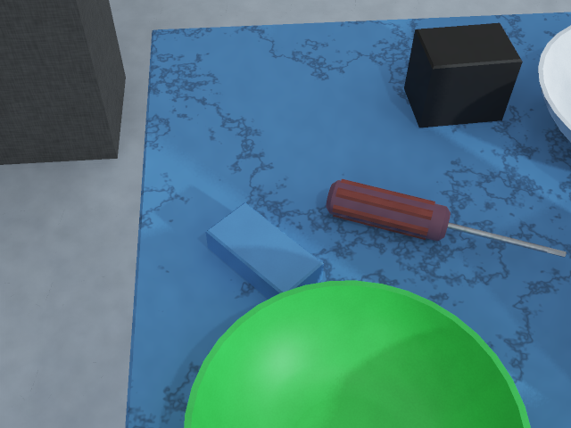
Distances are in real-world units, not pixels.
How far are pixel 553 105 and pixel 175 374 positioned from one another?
0.273 meters

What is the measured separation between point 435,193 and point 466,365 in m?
0.137

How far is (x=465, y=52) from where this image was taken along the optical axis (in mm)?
424

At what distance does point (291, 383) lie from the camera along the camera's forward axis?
32.6 centimetres

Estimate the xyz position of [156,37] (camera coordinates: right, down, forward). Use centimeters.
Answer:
(-10.0, -13.8, 51.8)

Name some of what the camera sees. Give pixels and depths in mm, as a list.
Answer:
- block (262, 252): 364 mm

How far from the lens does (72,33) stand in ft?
4.745

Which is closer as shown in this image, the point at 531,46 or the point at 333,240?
the point at 333,240

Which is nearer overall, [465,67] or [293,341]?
[293,341]

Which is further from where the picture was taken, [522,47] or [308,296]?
[522,47]

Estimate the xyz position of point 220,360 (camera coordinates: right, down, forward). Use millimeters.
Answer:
(-29, 66, 302)

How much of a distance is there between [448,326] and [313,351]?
0.067 metres

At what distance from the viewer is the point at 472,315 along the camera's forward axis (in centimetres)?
36.1

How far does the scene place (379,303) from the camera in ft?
1.068

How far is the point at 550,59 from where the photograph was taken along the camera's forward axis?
44.6 cm

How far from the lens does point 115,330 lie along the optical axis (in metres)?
1.426

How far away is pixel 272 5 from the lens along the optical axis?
2.208 m

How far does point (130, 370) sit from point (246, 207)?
0.111 meters
